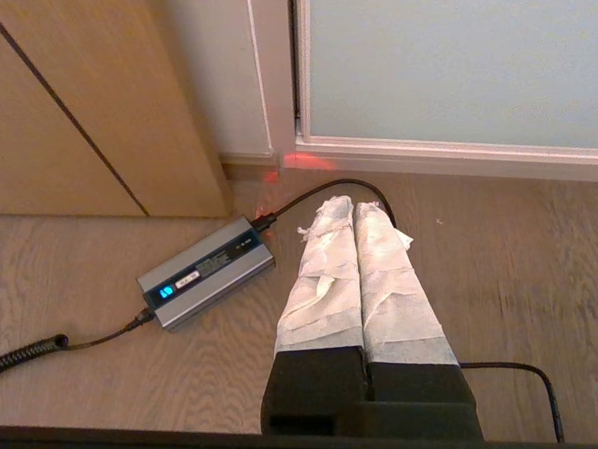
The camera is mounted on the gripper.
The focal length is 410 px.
The distance separating the grey power brick at x=206, y=272 and the floor at x=533, y=262 is roughly 60.7 centimetres.
Seen from the camera, the grey power brick at x=206, y=272 lies at a depth of 70.7 centimetres.
The camera's distance to the floor at x=533, y=262 comes out to 75.0 centimetres.
The actual distance between the spot at x=580, y=237 and the spot at x=234, y=183 is close to 69.7 centimetres.
